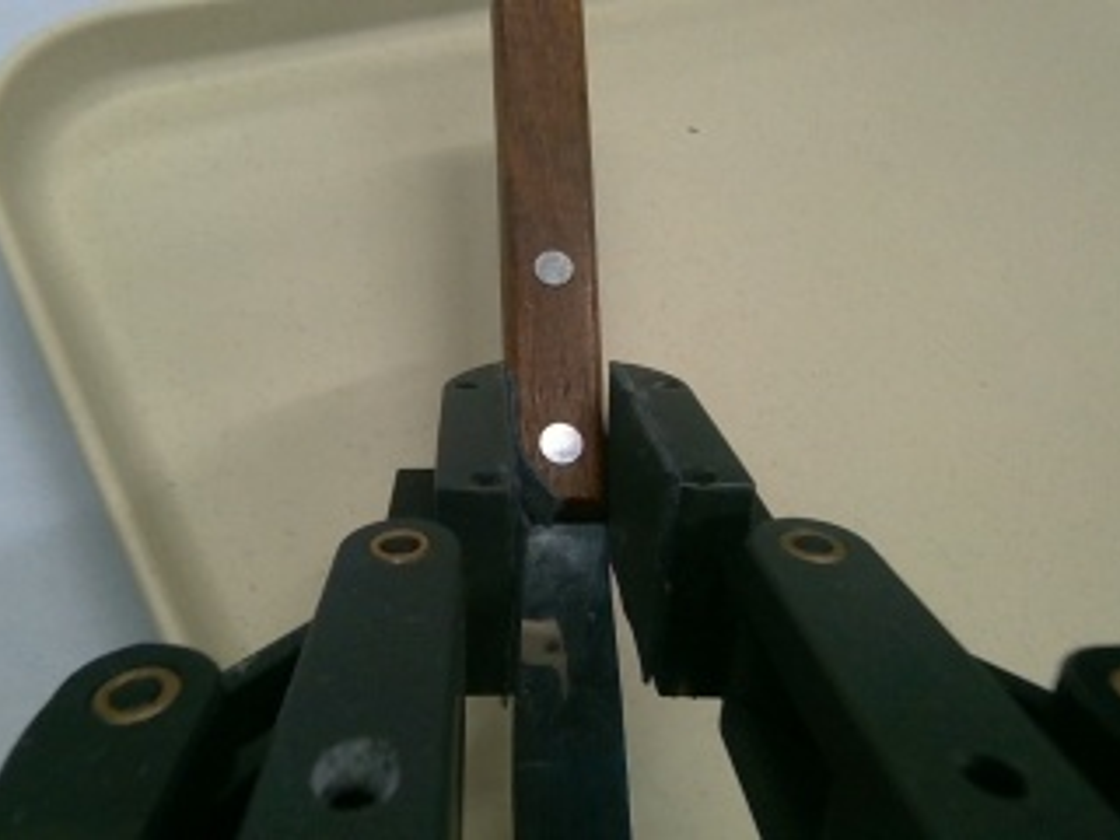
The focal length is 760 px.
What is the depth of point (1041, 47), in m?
0.24
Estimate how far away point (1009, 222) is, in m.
0.20
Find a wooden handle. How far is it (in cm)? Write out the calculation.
Pixel: (547, 225)
Endpoints: (500, 260), (591, 256)
Size in the image = sqrt((591 - 500)^2 + (260 - 256)^2) = 91 px
True size: about 1.2 cm
Distance = focal length * true size / size in the image = 760 * 1.2 / 91 = 10.0 cm
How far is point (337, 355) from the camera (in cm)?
13.3
